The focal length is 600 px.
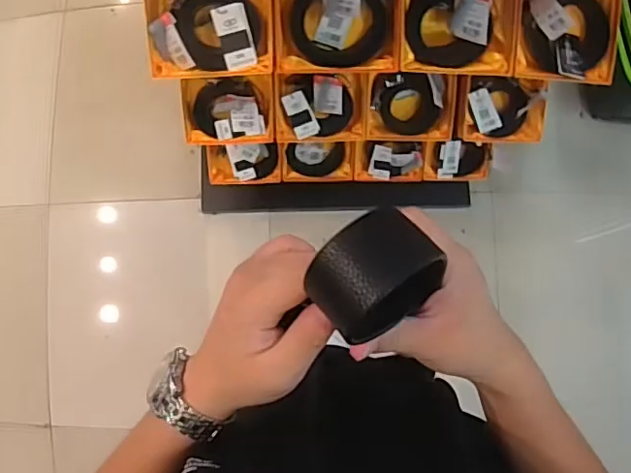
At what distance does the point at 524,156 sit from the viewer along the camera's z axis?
62.82 inches

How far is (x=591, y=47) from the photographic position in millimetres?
715

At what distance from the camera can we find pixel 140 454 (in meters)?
0.37

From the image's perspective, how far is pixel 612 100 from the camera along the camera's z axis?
161.1 centimetres

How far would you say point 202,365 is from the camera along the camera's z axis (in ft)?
1.15

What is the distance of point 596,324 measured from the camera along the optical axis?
155.9 cm

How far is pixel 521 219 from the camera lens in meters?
1.56

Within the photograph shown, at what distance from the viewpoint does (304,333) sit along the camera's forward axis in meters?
0.31
